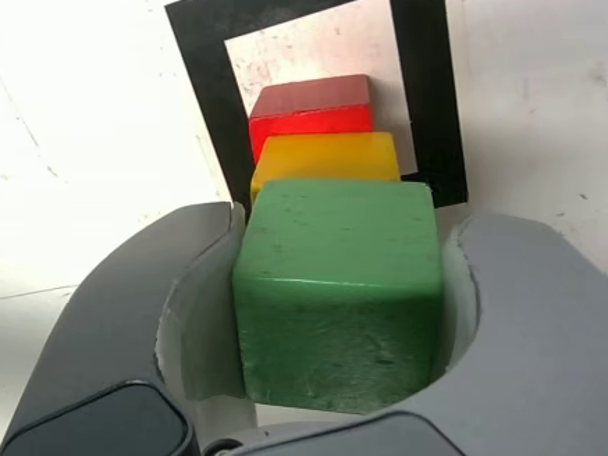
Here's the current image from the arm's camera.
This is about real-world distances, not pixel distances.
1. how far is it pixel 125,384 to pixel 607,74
20.6 cm
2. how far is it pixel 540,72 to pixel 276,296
15.5 cm
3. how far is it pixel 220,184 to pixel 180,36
6.3 cm
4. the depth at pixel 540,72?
21.1 cm
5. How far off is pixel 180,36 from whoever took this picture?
20.9 cm
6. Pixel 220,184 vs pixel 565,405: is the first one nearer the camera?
nope
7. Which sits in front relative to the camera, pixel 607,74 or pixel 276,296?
pixel 276,296
